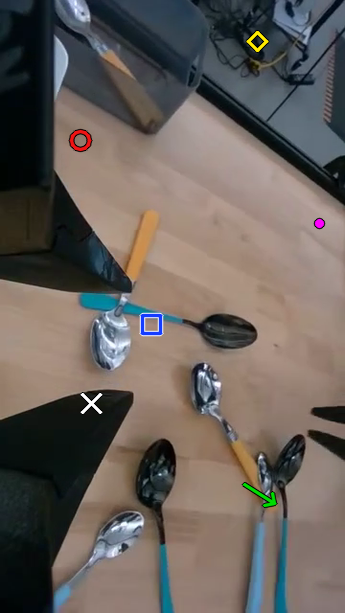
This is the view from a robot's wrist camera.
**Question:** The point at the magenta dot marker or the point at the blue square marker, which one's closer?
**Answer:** The point at the blue square marker

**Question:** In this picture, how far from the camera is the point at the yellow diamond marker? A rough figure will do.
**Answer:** 2235 millimetres

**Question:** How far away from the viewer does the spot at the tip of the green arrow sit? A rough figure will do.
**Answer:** 352 millimetres

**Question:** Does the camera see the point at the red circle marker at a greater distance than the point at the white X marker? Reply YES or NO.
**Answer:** YES

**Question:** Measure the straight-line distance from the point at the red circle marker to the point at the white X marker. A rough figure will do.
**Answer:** 332 millimetres

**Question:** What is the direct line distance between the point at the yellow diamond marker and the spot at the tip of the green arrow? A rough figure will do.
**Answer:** 2919 millimetres

